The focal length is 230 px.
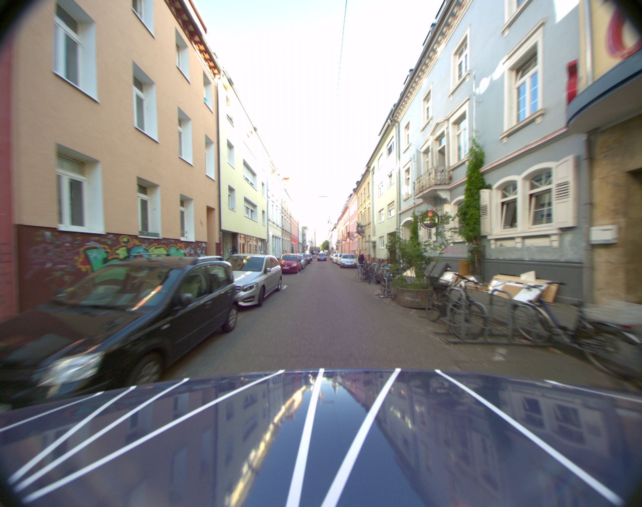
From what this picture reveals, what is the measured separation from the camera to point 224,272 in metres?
4.52

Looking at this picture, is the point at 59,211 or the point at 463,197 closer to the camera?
the point at 59,211

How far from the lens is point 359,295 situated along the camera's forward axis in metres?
8.92

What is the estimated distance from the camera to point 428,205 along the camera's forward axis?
483 inches

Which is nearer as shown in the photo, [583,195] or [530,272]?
[583,195]

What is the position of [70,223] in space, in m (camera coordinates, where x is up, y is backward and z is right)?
(0.80, -5.59, -6.24)

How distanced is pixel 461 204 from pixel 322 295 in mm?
7574

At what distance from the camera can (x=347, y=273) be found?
17654mm

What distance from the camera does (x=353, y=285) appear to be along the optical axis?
1134cm

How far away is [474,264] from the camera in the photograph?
28.3 ft

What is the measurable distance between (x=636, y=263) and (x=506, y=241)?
10.2ft

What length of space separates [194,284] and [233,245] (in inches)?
489

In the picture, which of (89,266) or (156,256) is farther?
(156,256)

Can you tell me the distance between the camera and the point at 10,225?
4.06 meters

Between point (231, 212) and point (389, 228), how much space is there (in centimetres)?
1346

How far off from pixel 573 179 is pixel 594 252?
70.1 inches

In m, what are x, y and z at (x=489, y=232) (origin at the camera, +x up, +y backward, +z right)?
(0.86, -8.15, 6.04)

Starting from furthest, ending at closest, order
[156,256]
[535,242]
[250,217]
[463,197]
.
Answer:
[250,217], [463,197], [156,256], [535,242]

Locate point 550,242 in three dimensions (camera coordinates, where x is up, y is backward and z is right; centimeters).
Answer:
(37, -609, 616)

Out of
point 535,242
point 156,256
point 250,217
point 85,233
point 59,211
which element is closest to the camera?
point 59,211

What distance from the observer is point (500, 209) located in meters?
7.93

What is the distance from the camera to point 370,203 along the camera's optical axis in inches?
1106

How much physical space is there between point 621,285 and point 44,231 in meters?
11.7
